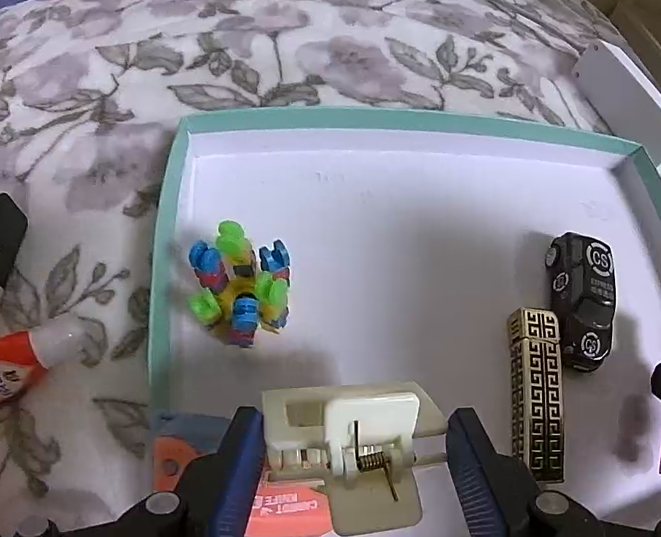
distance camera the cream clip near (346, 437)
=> 10.7 centimetres
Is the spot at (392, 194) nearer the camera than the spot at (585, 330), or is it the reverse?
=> the spot at (585, 330)
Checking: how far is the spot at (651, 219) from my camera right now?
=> 24.1 centimetres
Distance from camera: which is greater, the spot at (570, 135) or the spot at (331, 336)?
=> the spot at (570, 135)
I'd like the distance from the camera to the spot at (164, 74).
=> 26.0 centimetres
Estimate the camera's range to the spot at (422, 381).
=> 18.6 centimetres
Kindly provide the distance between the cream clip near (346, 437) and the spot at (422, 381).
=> 8.7 centimetres
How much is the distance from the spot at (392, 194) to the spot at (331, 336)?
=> 8.4 centimetres
